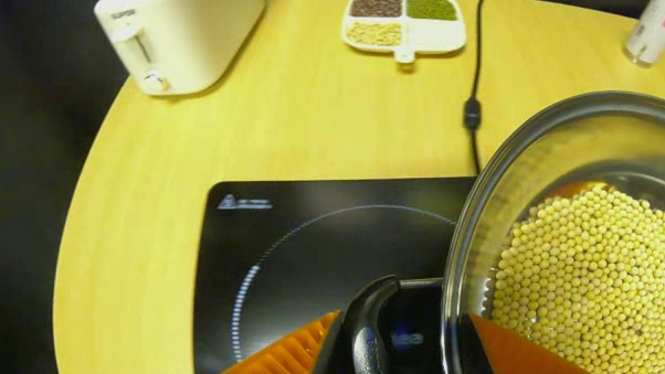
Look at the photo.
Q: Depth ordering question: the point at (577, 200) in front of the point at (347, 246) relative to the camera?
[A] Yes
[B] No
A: A
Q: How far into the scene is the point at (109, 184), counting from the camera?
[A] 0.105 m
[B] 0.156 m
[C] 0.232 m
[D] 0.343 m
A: D
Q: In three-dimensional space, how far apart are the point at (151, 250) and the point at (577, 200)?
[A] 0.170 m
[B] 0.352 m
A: B
